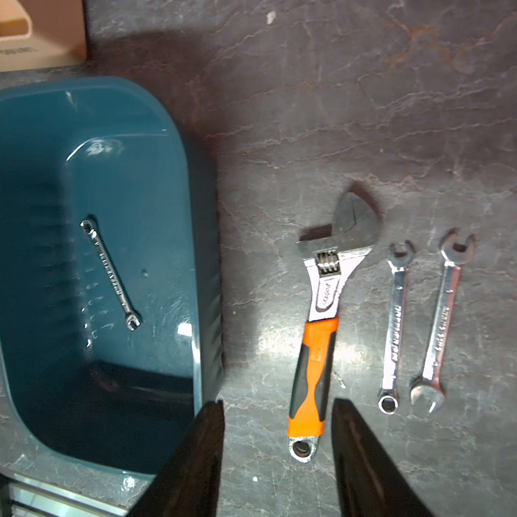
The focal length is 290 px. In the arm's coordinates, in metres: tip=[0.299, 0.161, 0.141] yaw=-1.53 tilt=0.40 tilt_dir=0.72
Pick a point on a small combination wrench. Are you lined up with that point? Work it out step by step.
Small combination wrench: at (400, 259)
Going straight down, the gripper lands at: (318, 302)
Offset right in the image ≈ 0.054 m
Offset up in the image ≈ 0.031 m
Image right, in the arm's axes = (cos(yaw), sin(yaw)) = (cos(-1.53), sin(-1.53)) = (0.041, -0.999)
Image up, in the arm's axes = (-sin(yaw), cos(yaw)) = (0.999, 0.041)
Move = offset right * image right + offset up * image up = 0.054 * (0.041, -0.999) + 0.031 * (0.999, 0.041) = (0.033, -0.053) m
New position = tip + move = (0.299, 0.161) + (0.033, -0.053) = (0.332, 0.108) m
Distance to move = sqrt(0.033^2 + (-0.053)^2) = 0.062 m
Lined up (within 0.02 m)? 0.062 >= 0.02, so no
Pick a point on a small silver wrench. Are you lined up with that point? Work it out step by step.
Small silver wrench: at (458, 253)
Going straight down, the gripper lands at: (318, 302)
Offset right in the image ≈ 0.090 m
Offset up in the image ≈ 0.036 m
Image right, in the arm's axes = (cos(yaw), sin(yaw)) = (cos(-1.53), sin(-1.53)) = (0.041, -0.999)
Image up, in the arm's axes = (-sin(yaw), cos(yaw)) = (0.999, 0.041)
Move = offset right * image right + offset up * image up = 0.090 * (0.041, -0.999) + 0.036 * (0.999, 0.041) = (0.040, -0.088) m
New position = tip + move = (0.299, 0.161) + (0.040, -0.088) = (0.339, 0.073) m
Distance to move = sqrt(0.040^2 + (-0.088)^2) = 0.097 m
Lined up (within 0.02 m)? 0.097 >= 0.02, so no
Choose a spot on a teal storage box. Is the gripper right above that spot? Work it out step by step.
Teal storage box: at (79, 149)
Going straight down, the gripper lands at: (318, 302)
Offset right in the image ≈ -0.202 m
Offset up in the image ≈ 0.106 m
Image right, in the arm's axes = (cos(yaw), sin(yaw)) = (cos(-1.53), sin(-1.53)) = (0.041, -0.999)
Image up, in the arm's axes = (-sin(yaw), cos(yaw)) = (0.999, 0.041)
Move = offset right * image right + offset up * image up = -0.202 * (0.041, -0.999) + 0.106 * (0.999, 0.041) = (0.098, 0.206) m
New position = tip + move = (0.299, 0.161) + (0.098, 0.206) = (0.397, 0.367) m
Distance to move = sqrt(0.098^2 + 0.206^2) = 0.228 m
Lined up (within 0.02 m)? 0.228 >= 0.02, so no
